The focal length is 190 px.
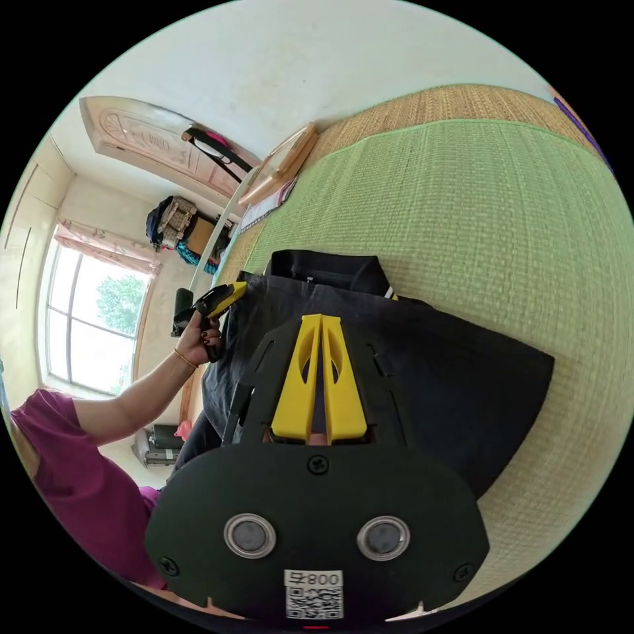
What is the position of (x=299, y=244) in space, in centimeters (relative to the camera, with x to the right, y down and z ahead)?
(-4.6, -16.0, 36.4)

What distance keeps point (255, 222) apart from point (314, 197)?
0.34 metres

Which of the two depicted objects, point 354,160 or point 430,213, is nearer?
point 430,213

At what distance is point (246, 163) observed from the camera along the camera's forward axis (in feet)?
2.50

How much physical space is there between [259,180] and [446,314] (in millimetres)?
791

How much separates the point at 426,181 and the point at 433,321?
20.8 cm

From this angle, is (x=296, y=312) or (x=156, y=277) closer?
(x=296, y=312)

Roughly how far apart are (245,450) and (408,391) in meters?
0.14

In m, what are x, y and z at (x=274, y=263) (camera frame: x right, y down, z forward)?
(-0.091, -0.113, 0.344)

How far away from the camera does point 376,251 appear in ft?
0.75

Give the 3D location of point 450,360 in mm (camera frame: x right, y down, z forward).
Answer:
(106, 31, 131)

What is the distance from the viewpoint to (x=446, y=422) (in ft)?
0.38

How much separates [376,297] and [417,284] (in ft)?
0.17

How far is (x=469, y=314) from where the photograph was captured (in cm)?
13.9

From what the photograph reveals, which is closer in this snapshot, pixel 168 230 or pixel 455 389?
pixel 455 389

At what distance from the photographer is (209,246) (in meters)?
0.76

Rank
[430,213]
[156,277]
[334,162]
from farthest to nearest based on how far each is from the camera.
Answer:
[156,277] → [334,162] → [430,213]

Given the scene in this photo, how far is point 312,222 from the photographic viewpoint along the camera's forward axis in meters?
0.36

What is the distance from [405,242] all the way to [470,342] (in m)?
0.14

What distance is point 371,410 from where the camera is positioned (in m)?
0.07

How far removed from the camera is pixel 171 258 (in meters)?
2.04

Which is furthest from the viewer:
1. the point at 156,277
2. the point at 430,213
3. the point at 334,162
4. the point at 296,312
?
the point at 156,277

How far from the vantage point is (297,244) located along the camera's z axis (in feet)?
1.22
